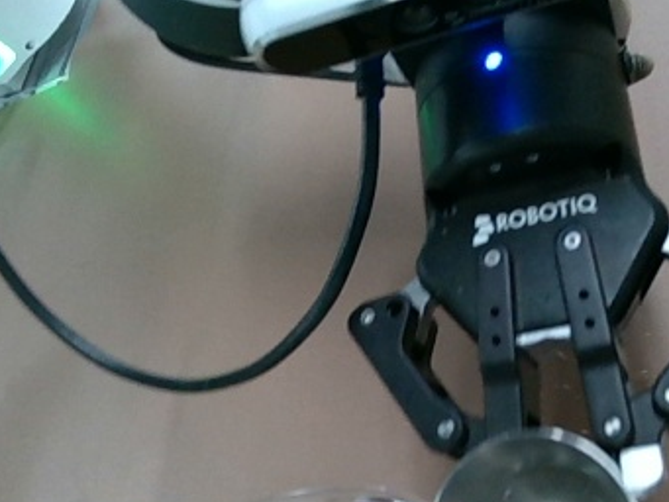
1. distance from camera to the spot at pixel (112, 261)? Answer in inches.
23.4 in
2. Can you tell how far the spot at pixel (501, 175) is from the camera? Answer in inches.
8.6 in
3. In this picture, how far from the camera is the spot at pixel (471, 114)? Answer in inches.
8.4 in
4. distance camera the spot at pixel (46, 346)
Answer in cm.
58.4 cm
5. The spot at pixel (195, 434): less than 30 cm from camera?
Nope
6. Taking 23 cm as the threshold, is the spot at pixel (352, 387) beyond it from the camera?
Yep
